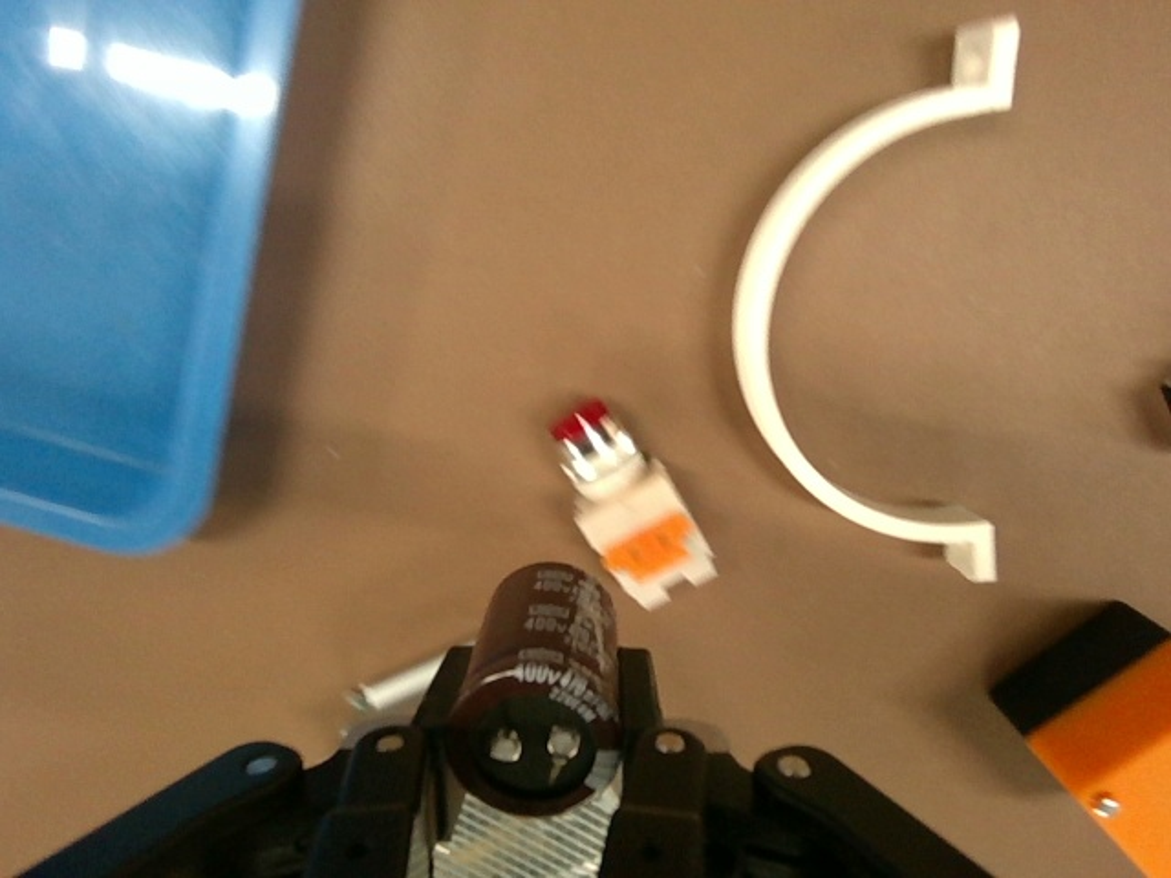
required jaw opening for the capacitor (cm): 3
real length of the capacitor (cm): 5
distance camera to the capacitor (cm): 12
